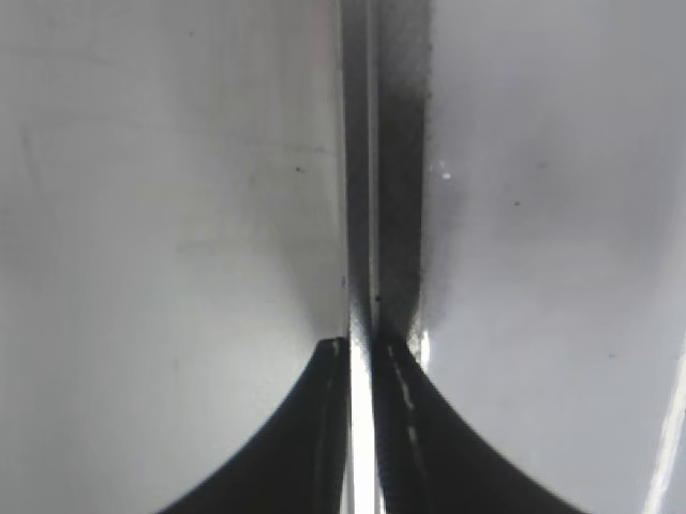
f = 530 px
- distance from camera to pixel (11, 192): 112 mm
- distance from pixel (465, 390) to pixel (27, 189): 106 mm
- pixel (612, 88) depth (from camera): 100 mm
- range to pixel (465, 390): 123 mm
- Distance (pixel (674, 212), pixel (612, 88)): 29 mm
